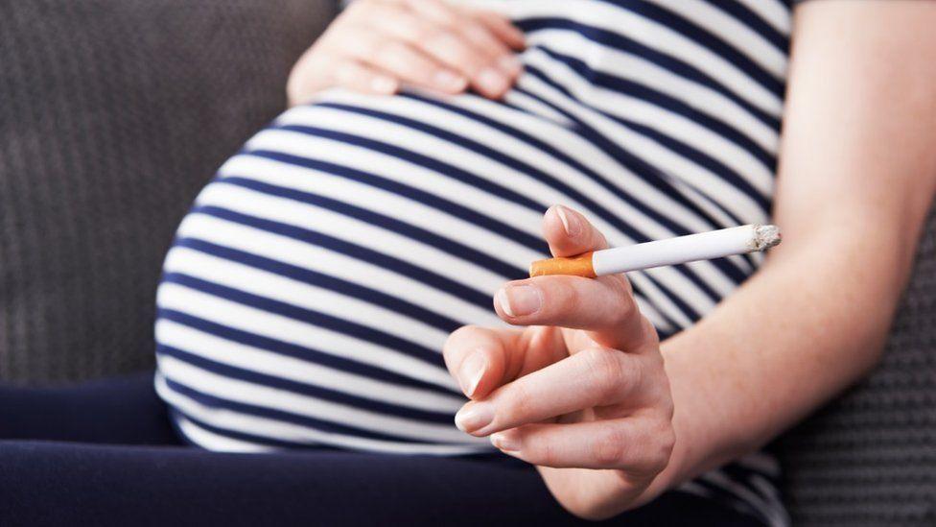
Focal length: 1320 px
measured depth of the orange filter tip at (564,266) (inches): 17
